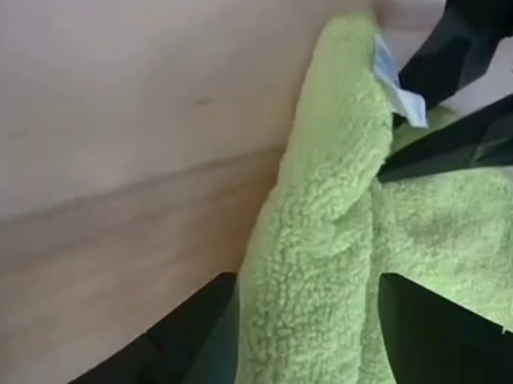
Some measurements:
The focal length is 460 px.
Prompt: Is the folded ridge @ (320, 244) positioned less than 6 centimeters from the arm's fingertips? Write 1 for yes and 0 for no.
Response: 1

